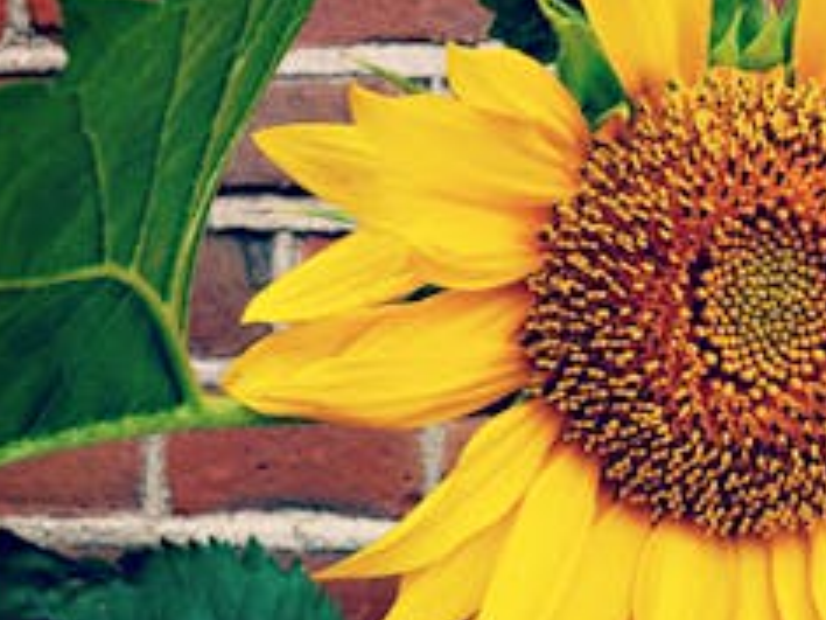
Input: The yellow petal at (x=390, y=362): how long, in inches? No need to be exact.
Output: I'd guess 6 inches.
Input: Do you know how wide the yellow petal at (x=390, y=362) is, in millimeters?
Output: Maybe 58 millimeters.
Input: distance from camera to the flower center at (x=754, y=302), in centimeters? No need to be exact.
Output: Roughly 142 centimeters from the viewpoint.
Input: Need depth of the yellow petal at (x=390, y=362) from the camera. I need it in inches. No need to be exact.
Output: 52 inches or so.
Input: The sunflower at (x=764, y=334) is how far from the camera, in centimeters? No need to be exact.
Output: The depth is 141 centimeters.
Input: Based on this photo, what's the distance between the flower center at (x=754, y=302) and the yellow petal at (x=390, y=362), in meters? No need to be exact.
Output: roughly 0.21 meters
